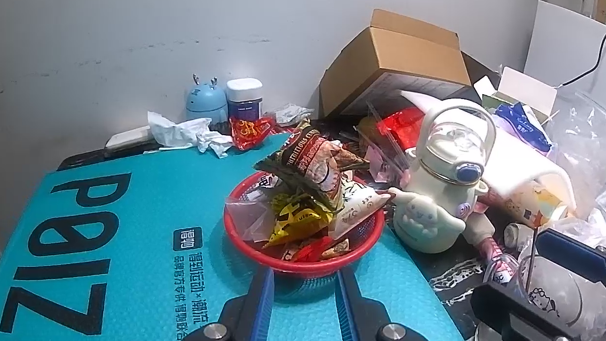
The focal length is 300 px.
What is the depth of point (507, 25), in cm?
66.8
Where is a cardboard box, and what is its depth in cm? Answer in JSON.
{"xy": [399, 53], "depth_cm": 44.5}
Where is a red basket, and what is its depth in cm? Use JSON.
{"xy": [363, 236], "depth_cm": 32.2}
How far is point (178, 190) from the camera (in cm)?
43.6
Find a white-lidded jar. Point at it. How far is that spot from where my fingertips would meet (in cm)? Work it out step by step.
Where the fingertips would meet: pixel (300, 276), depth ≈ 13.1 cm
White-lidded jar: pixel (244, 93), depth ≈ 54.4 cm
Ahead = object depth - fingertip depth = 54.4 - 13.1 = 41.3 cm
Right of the fingertips ≈ -10.9 cm
Down from the fingertips ≈ -23.6 cm
Distance = sqrt(ahead^2 + right^2 + down^2) = sqrt(41.3^2 + (-10.9)^2 + (-23.6)^2) = 48.8 cm
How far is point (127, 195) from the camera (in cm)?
41.9
